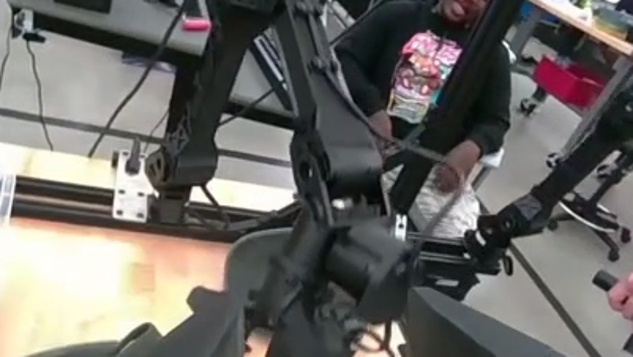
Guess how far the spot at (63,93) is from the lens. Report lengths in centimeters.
273.6 cm
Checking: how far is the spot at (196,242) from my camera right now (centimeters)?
79.4 cm
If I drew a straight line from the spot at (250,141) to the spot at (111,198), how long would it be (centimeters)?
217.0 cm
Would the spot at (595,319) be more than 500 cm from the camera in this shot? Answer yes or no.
No
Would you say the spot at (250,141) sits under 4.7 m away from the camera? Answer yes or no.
Yes
